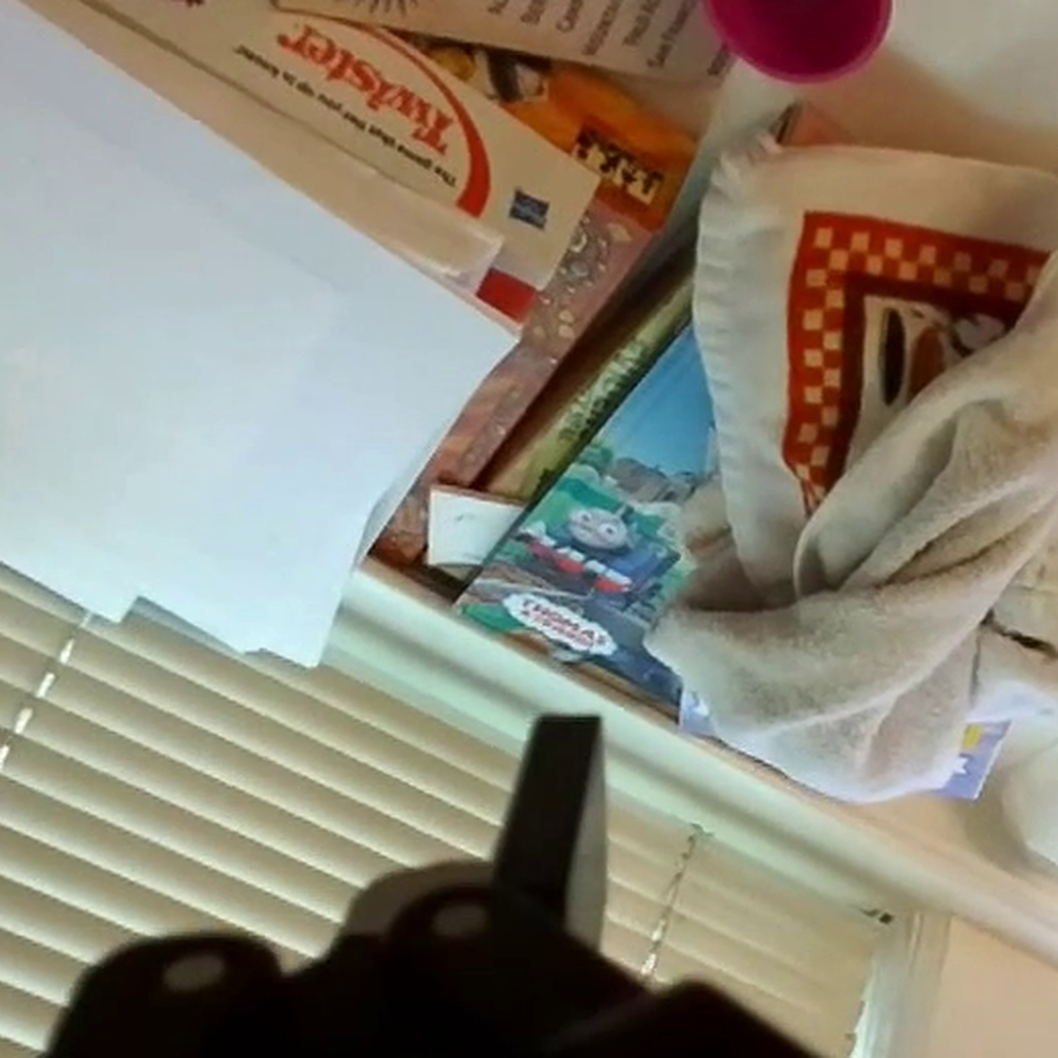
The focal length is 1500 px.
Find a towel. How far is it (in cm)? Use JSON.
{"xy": [908, 272], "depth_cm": 50.0}
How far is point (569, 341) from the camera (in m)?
0.566
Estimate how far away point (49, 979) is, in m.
0.615
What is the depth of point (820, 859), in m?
0.824
